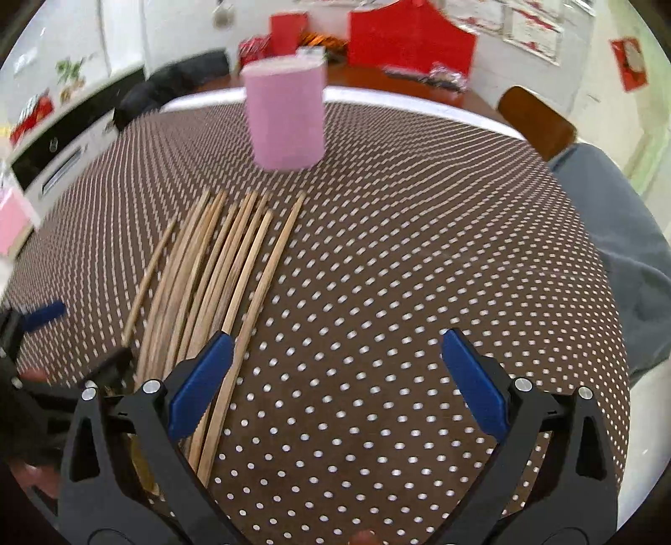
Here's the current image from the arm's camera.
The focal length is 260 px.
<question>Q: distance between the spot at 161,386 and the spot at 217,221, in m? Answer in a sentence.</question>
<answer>Measured point to point, the spot at 161,386 and the spot at 217,221 are 0.173 m apart.</answer>
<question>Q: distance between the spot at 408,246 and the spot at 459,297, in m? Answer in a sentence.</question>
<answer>Measured point to point, the spot at 408,246 and the spot at 459,297 are 0.056 m apart.</answer>
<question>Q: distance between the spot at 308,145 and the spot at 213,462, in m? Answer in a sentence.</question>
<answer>Measured point to point, the spot at 308,145 and the spot at 213,462 are 0.271 m apart.</answer>
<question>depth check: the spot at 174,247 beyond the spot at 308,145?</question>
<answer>no</answer>
